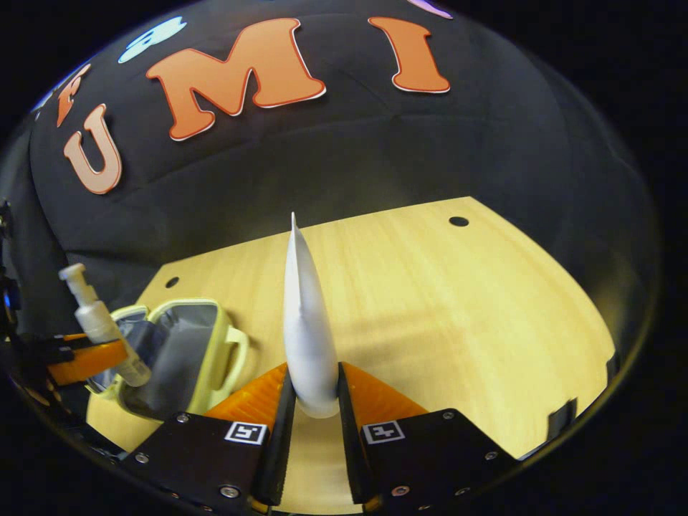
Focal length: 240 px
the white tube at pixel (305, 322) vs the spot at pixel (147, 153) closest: the white tube at pixel (305, 322)
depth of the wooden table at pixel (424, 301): 37 centimetres
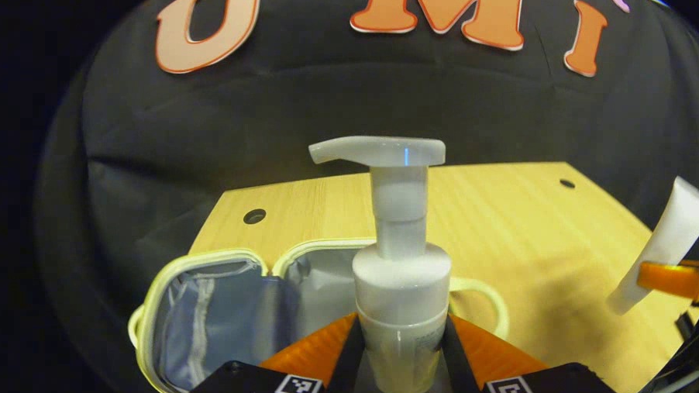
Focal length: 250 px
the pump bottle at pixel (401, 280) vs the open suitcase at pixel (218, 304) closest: the pump bottle
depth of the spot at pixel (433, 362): 11 centimetres
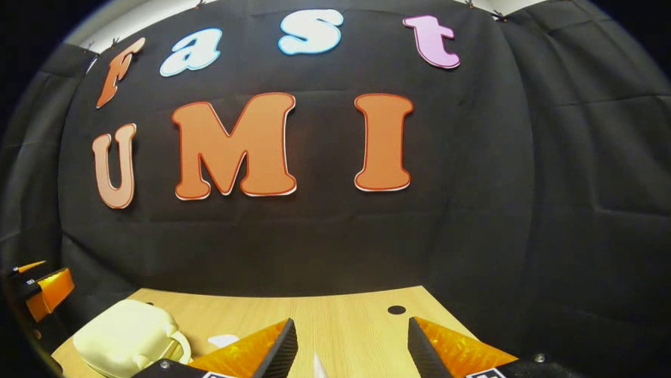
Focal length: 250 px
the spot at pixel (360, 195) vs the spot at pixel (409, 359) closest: the spot at pixel (409, 359)
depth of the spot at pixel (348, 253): 68 centimetres
